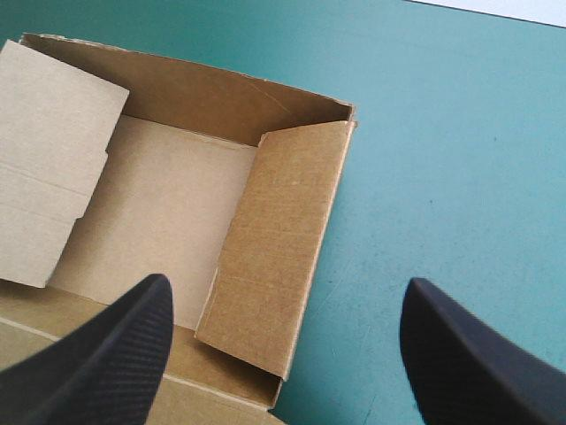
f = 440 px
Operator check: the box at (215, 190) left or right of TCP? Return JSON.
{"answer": "left"}
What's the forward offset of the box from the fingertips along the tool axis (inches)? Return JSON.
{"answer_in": 11.2}
